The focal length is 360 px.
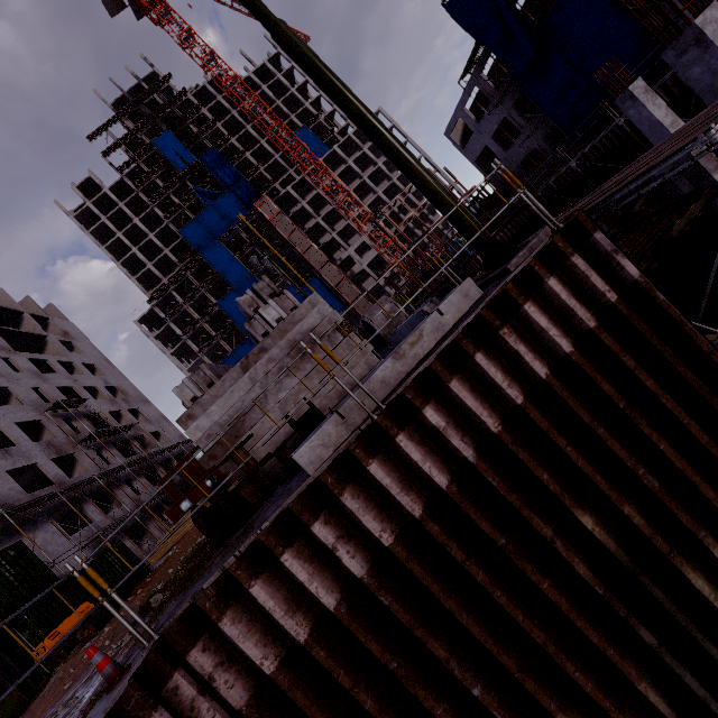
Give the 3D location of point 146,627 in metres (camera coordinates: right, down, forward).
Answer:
(-2.61, 3.29, 4.40)

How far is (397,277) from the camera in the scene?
70938 mm

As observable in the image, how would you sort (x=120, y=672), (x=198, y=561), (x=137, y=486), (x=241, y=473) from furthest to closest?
1. (x=137, y=486)
2. (x=241, y=473)
3. (x=198, y=561)
4. (x=120, y=672)

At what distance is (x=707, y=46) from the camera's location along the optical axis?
598cm

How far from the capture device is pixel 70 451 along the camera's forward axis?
30.5 metres

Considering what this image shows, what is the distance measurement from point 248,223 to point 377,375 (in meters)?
64.9

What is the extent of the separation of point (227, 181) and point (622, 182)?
246 feet

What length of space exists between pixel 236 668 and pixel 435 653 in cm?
243

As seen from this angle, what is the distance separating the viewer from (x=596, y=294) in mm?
5051

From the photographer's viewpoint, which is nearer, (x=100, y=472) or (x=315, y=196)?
(x=100, y=472)

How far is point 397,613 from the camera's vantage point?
14.5 ft

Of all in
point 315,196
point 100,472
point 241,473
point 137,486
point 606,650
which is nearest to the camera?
point 606,650

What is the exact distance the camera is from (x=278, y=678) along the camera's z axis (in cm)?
425

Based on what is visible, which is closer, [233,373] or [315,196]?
[233,373]

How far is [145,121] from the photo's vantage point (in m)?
67.4

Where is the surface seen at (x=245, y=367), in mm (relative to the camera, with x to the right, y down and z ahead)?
(-2415, 178, 7613)

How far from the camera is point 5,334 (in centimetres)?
3791

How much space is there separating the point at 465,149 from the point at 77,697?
47.6m

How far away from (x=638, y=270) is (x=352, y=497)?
516 centimetres

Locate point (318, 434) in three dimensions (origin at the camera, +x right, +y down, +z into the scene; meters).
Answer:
(-0.57, 1.06, 5.04)

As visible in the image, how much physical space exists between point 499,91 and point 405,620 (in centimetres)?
4054

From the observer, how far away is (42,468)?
27031 mm

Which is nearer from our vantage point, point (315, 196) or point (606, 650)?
point (606, 650)
